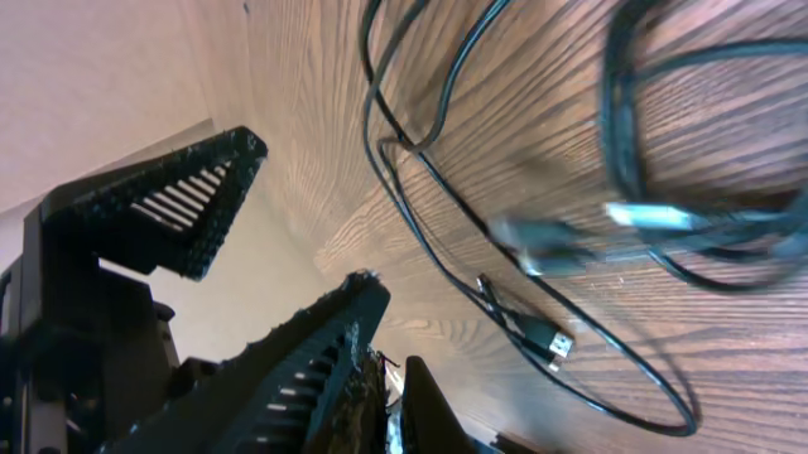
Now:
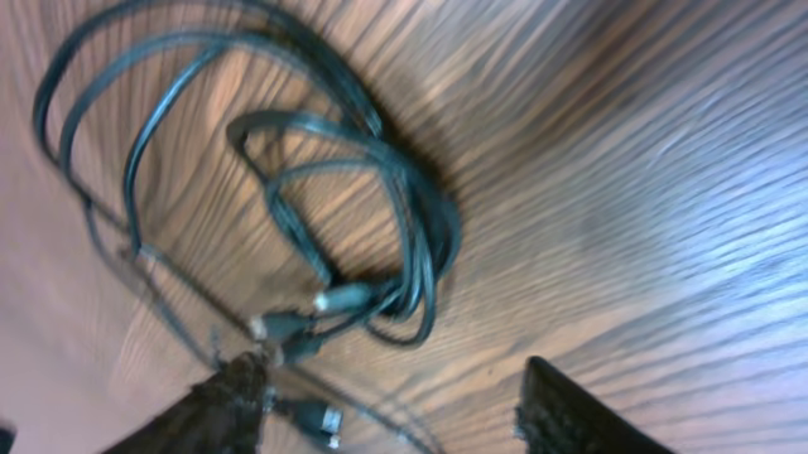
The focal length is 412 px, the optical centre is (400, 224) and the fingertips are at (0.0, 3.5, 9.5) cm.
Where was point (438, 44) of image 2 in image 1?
out of view
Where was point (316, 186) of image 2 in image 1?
[699, 81]
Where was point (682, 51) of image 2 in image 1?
out of view
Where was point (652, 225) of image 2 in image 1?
out of view
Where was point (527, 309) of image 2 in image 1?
out of view
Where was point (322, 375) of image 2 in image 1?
[570, 297]
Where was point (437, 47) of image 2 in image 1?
out of view
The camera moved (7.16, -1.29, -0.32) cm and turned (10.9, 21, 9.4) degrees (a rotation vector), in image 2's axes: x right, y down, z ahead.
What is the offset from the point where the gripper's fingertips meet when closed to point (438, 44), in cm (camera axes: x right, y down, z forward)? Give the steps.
Match in image 1: out of view, so can't triangulate
Estimated depth ≈ 11.5 cm
Right of the camera = (x - centre x) × depth / focal length = (438 - 400) × 11.5 / 412 = 1.1 cm
Down from the camera = (y - centre y) × depth / focal length = (44 - 224) × 11.5 / 412 = -5.0 cm
From the fingertips = (right, down, depth) - fingertips = (1.1, -5.0, 11.5) - (0.0, 3.5, 9.5) = (1.1, -8.5, 2.0) cm
Is that point where the fingertips would close? no
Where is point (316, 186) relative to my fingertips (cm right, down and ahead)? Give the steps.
Match in image 1: (699, 81)
Lens distortion: small
Without the rotation = (699, 81) rotated by (-10.9, -21, -9.4) degrees = (487, 153)
Parallax in x = 487 - 316 = 171 px
Pixels from centre = 487 - 400 = 87 px
Depth = (focal length × move right - pixels from centre × move ahead) / parallax = (412 × 7.16 - 87 × (-0.32)) / 171 = (2949.92 - (-27.84)) / 171 = 2977.76 / 171 = 17.4 cm
Right of the camera = (x - centre x) × depth / focal length = (316 - 400) × 17.4 / 412 = -3.5 cm
Down from the camera = (y - centre y) × depth / focal length = (186 - 224) × 17.4 / 412 = -1.6 cm
From the fingertips = (right, down, depth) - fingertips = (-3.5, -1.6, 17.4) - (0.0, 3.5, 9.5) = (-3.5, -5.1, 7.9) cm
Is that point where the fingertips would close? no
